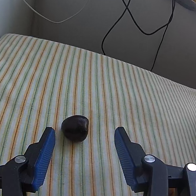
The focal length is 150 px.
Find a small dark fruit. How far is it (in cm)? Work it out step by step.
Pixel: (75, 129)
Edges: (61, 128), (88, 128)
Size in pixels = 88 - 61 = 27 px
True size: about 2.4 cm
Depth = focal length * true size / size in pixels = 150 * 2.4 / 27 = 13.3 cm
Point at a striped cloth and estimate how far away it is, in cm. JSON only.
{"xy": [39, 81], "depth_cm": 17.0}
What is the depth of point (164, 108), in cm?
20.2
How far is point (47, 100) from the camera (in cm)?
15.6
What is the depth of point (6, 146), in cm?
11.1
